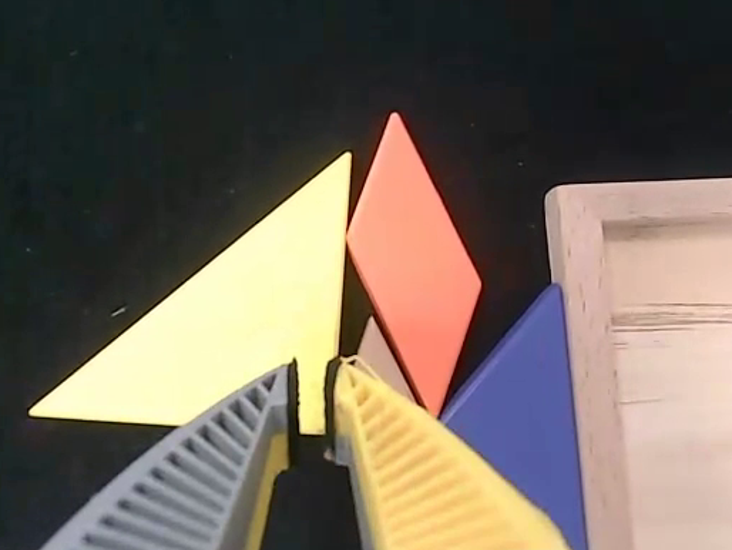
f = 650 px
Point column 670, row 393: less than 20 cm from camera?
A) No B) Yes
B
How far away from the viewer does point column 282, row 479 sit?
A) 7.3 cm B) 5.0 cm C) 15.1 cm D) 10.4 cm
C
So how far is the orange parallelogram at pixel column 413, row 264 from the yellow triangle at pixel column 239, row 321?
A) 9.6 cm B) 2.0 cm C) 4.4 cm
C
